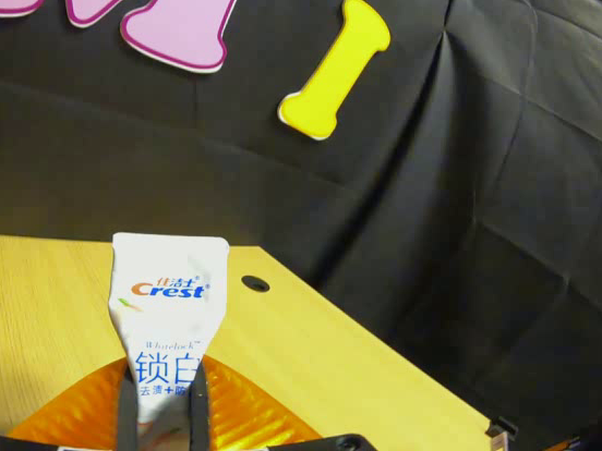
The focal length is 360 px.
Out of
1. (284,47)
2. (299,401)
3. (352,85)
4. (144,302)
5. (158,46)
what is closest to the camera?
(144,302)

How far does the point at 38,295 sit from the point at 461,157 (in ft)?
3.15

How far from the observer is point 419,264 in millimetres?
896

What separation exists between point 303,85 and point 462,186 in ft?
1.86

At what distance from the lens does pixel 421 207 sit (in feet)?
2.86

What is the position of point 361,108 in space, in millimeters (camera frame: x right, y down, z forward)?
(134, -252, 655)

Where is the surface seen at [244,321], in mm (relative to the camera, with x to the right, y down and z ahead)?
(-73, 157, 482)

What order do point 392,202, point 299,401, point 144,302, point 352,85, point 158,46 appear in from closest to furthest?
point 144,302
point 158,46
point 299,401
point 352,85
point 392,202

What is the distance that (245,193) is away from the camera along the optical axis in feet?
1.88

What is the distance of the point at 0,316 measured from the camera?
0.789 feet

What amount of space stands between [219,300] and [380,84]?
66.9 cm

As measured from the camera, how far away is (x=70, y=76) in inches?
10.64

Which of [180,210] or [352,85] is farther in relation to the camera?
[352,85]

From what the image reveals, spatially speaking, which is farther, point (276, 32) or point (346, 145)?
point (346, 145)

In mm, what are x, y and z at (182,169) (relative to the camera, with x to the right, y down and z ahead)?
(-160, -88, 454)

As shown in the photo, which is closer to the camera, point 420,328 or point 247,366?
point 247,366

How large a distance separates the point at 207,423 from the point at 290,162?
0.54 m

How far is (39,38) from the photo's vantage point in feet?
0.72

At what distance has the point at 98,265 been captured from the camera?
0.41 m

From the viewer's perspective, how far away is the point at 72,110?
29.6 centimetres

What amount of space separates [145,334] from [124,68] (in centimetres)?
33.6

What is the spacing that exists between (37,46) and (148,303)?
1.038 ft

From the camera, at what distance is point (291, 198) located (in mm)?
667
